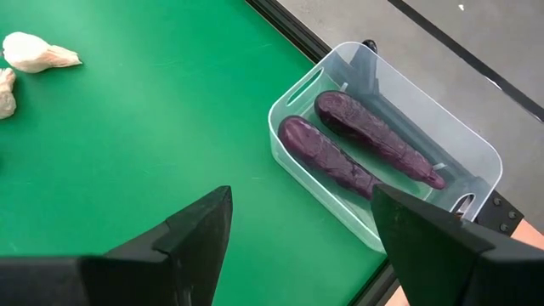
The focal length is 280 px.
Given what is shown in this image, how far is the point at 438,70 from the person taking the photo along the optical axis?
1384 millimetres

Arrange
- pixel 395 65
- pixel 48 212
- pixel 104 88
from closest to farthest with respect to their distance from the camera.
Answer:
pixel 48 212
pixel 104 88
pixel 395 65

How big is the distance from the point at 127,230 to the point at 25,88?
8.40 inches

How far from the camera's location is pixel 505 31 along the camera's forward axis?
4.906ft

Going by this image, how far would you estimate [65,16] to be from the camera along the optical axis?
1.167 feet

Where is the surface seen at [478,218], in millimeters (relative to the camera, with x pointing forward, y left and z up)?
(293, -224, -70)

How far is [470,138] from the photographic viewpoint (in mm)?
264

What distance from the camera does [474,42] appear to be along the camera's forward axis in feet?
4.784

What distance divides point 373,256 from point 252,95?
0.232 m

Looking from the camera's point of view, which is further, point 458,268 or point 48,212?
point 48,212

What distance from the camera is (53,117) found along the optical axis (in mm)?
313

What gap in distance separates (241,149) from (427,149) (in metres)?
0.215

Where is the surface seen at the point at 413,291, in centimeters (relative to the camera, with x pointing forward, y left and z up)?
(7.9, -4.2, -4.0)

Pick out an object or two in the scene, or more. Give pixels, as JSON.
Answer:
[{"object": "clear tub", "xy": [464, 140]}]

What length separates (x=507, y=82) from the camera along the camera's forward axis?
54.81 inches

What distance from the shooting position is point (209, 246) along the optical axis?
8.0cm

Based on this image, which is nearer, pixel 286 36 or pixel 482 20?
pixel 286 36

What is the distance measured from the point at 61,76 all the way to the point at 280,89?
10.51 inches
